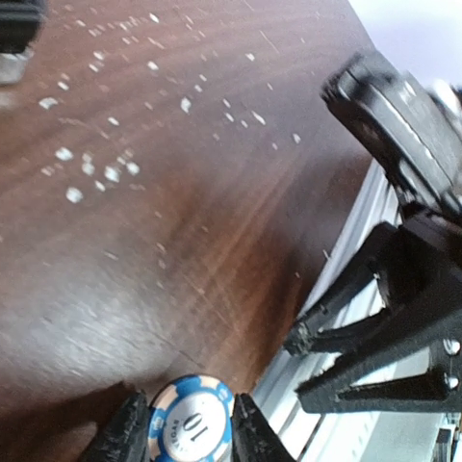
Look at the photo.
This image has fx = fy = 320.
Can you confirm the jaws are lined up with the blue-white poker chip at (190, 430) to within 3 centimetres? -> Yes.
